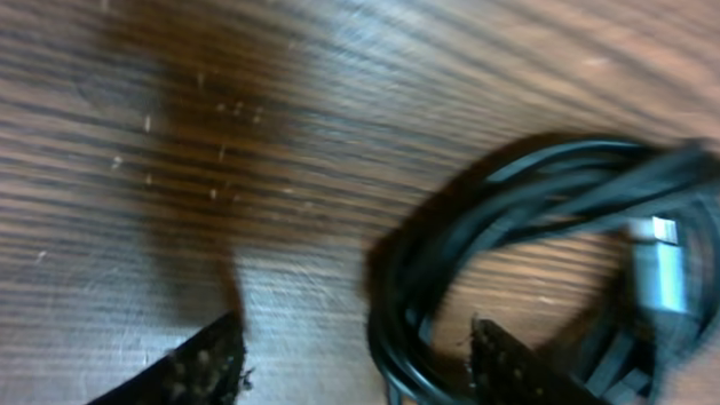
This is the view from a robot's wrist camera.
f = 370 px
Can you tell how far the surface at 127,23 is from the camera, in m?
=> 0.072 m.
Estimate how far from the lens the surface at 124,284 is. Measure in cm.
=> Close to 8.9 cm.
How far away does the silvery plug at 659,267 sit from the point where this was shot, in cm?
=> The depth is 10.7 cm.
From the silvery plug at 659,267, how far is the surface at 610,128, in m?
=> I'd say 0.043 m.
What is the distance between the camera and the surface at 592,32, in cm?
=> About 9.7 cm.
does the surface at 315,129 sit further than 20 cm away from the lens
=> No
